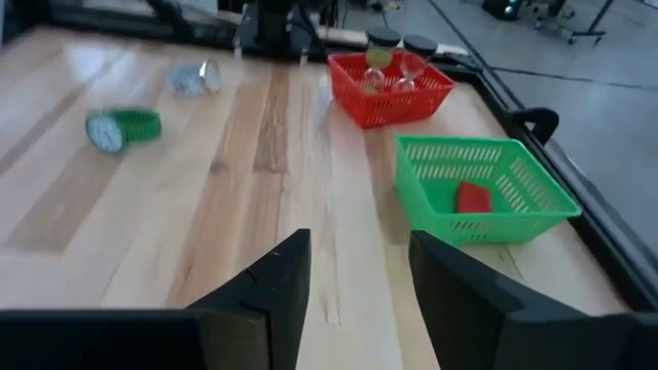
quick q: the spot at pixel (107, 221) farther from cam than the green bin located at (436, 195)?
no

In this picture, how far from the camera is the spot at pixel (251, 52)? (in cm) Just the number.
54.4

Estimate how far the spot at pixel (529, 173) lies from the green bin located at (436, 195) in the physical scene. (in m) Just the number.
0.100

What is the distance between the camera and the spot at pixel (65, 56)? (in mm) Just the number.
470

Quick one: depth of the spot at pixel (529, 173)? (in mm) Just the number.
355

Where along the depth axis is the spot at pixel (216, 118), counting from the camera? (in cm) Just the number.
41.9

